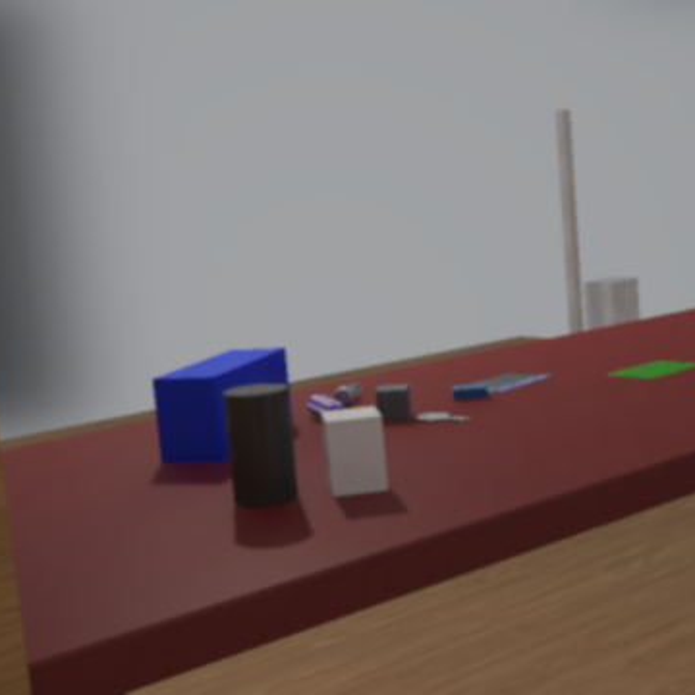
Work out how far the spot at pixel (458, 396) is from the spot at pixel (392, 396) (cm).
9.3
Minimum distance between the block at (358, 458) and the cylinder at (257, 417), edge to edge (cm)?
2.2
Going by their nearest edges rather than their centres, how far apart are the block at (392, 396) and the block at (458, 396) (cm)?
6.0
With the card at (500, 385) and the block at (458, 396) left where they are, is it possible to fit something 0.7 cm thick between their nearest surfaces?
yes
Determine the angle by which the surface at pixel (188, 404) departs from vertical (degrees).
0
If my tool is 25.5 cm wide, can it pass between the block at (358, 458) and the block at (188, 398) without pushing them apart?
no
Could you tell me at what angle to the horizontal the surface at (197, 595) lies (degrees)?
0
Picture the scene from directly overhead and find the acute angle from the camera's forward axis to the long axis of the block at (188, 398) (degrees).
20
